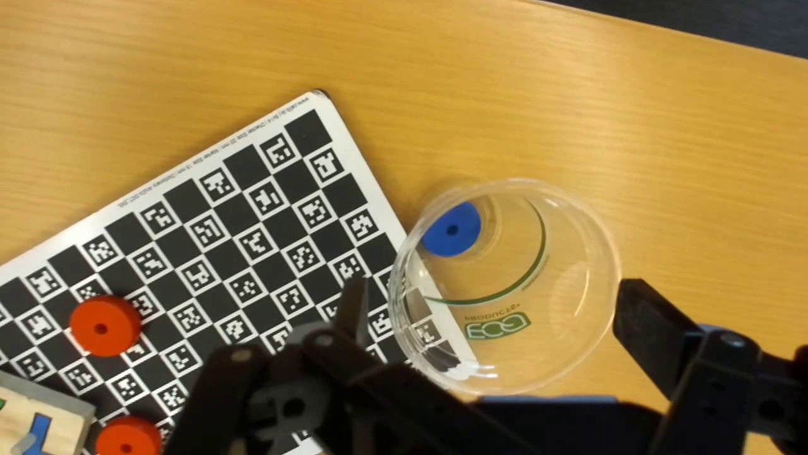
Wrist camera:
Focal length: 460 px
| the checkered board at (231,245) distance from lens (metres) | 0.271 |
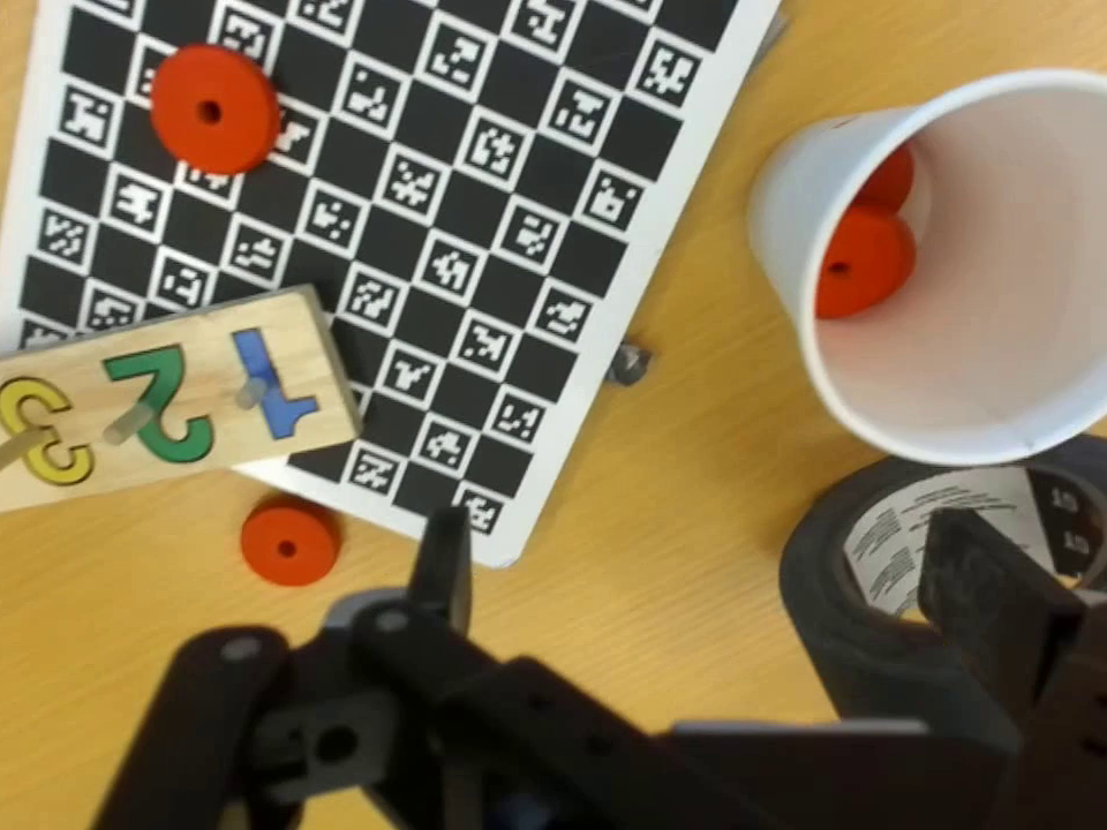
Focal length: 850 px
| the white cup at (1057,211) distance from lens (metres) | 0.223 |
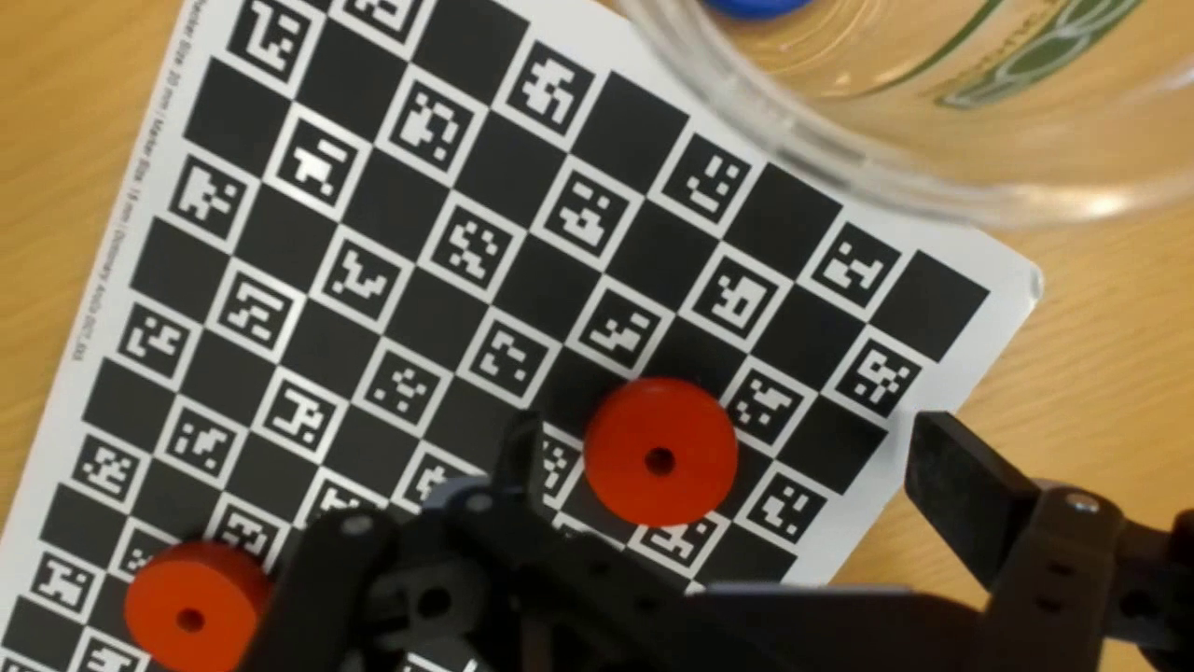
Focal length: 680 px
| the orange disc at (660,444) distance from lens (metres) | 0.161 |
